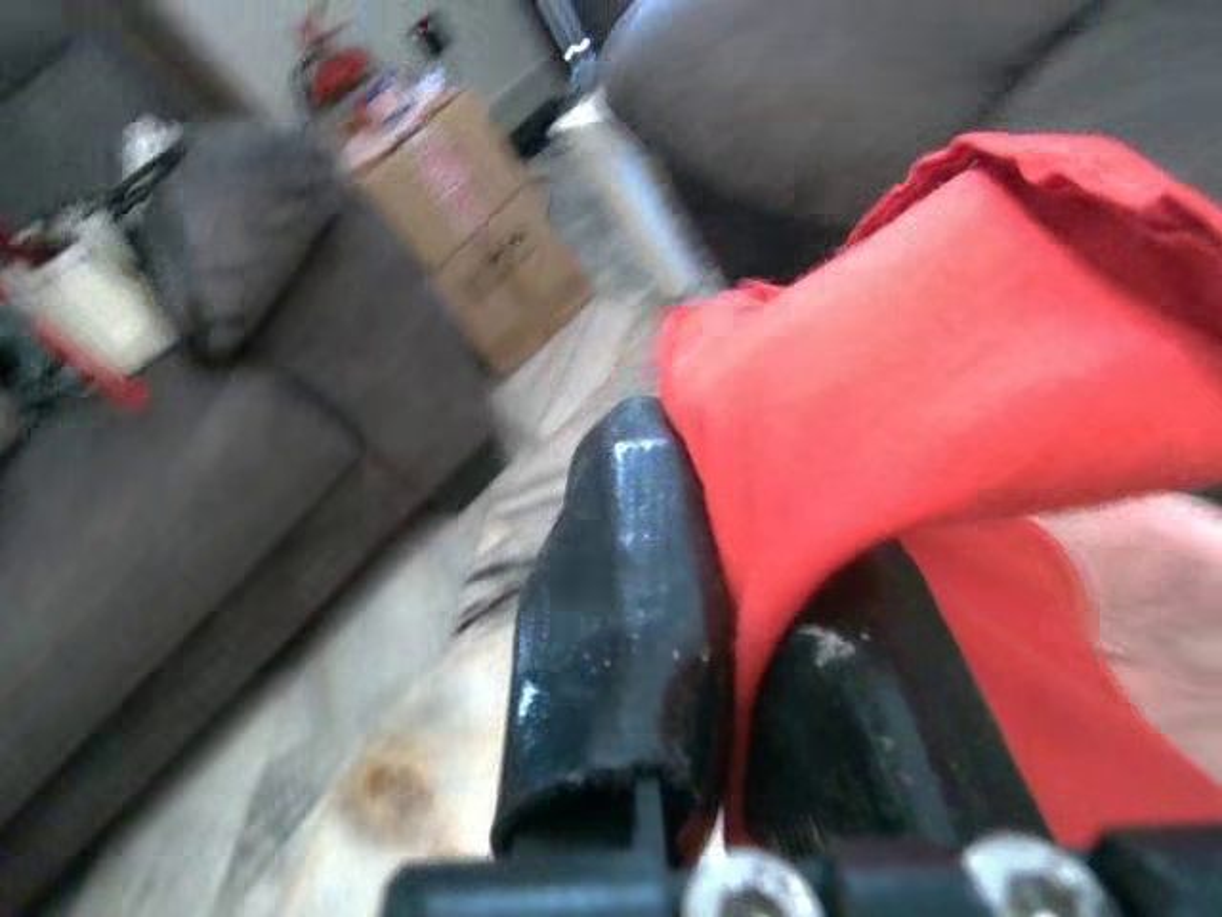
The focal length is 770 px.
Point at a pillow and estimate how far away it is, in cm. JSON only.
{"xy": [235, 218], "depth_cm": 85.2}
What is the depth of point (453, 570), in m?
1.140
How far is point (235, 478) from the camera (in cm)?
91.8
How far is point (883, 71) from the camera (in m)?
0.496
